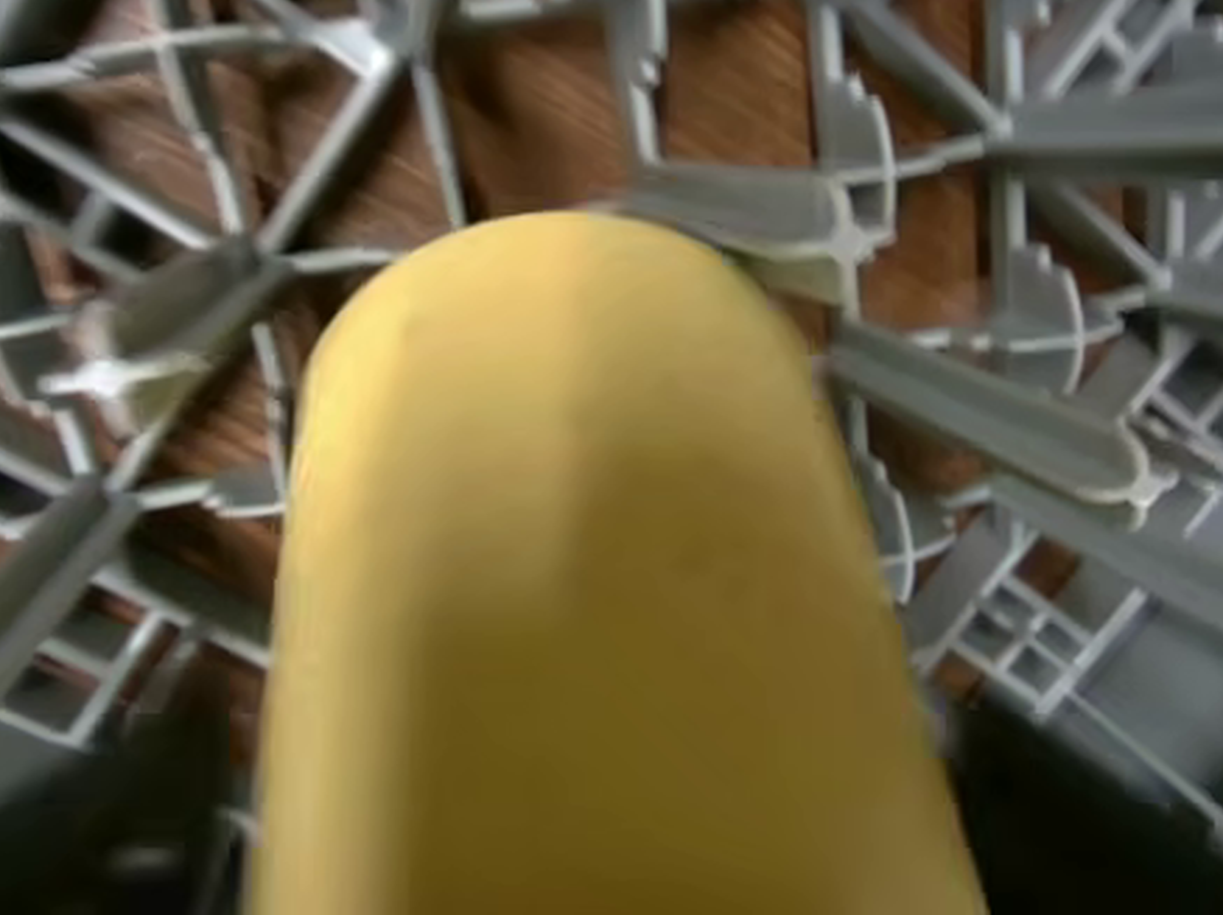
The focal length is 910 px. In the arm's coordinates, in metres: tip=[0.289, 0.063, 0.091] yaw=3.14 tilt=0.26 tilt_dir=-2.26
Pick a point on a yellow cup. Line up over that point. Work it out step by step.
Yellow cup: pixel (589, 552)
Where the gripper would land: (507, 465)
Error right in the picture: about -0.002 m
Error up in the picture: about 0.026 m (measured parallel to the ground, though from here the point appears below the landing spot)
Picture right, in the arm's axes = (cos(yaw), sin(yaw)) = (cos(3.14), sin(3.14)) = (-1.000, 0.002)
Picture up, in the arm's axes = (-sin(yaw), cos(yaw)) = (-0.002, -1.000)
Move = error right * picture right + error up * picture up = -0.002 * (-1.000, 0.002) + 0.026 * (-0.002, -1.000) = (0.002, -0.026) m
Target = tip + move = (0.289, 0.063) + (0.002, -0.026) = (0.291, 0.037) m
Length of the move = sqrt(0.002^2 + (-0.026)^2) = 0.026 m
Already lined up (within 0.02 m)? 0.026 >= 0.02, so no
